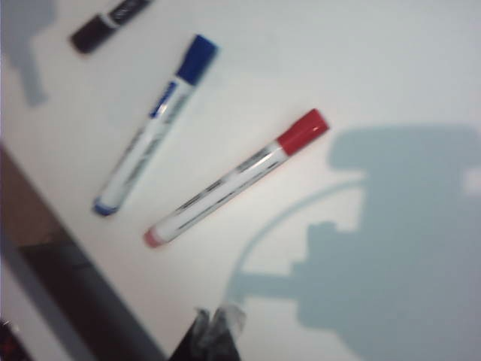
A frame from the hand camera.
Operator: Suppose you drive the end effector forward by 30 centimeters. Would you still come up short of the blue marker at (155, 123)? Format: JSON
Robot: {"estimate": false}
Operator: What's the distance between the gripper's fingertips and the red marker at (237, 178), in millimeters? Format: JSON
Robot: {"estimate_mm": 147}
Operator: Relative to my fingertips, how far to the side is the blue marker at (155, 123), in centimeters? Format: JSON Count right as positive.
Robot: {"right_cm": -5.8}
